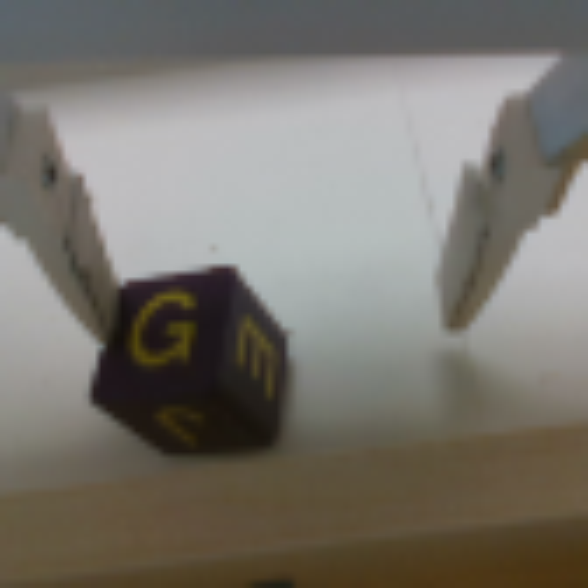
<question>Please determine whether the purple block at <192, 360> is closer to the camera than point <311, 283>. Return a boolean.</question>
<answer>true</answer>
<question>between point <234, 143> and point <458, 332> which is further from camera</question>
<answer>point <234, 143></answer>
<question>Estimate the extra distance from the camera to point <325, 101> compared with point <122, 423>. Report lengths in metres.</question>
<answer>0.084</answer>
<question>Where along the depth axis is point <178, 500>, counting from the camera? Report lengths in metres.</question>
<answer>0.126</answer>
